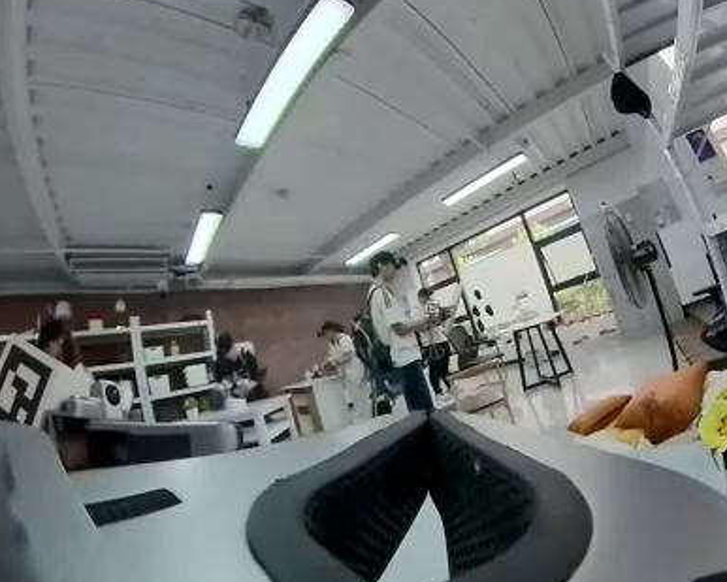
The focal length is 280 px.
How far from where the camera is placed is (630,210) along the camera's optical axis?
263.3 centimetres

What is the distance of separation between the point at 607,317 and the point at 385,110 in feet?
13.002

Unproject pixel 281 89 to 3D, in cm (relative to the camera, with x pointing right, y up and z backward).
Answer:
(-53.9, 118.7, -149.9)

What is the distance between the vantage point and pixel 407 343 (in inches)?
70.80

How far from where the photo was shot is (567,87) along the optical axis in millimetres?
1914

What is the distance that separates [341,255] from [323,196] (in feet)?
4.794

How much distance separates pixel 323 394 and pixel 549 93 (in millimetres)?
4682

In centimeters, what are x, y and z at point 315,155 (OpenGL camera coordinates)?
(-51.6, 134.1, -270.8)

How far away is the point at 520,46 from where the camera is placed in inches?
63.00

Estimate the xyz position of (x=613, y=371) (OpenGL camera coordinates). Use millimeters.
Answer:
(2413, -860, -2093)

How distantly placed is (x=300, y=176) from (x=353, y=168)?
1.909 ft

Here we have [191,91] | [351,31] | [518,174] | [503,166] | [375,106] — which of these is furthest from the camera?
[518,174]

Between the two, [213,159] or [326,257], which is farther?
[326,257]

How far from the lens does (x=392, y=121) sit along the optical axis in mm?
2406

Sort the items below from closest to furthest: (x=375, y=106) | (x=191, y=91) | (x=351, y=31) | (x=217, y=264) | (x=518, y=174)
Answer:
(x=351, y=31) < (x=191, y=91) < (x=375, y=106) < (x=518, y=174) < (x=217, y=264)

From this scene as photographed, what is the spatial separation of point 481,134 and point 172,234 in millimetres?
3954

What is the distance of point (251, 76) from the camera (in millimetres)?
1691

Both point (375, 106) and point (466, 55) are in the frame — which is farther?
point (375, 106)

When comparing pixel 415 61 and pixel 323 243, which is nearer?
pixel 415 61

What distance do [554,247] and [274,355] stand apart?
16.070 feet

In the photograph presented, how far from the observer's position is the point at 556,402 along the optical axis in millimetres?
2180

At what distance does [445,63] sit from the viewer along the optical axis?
1.791m

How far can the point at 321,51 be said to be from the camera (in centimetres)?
129.7
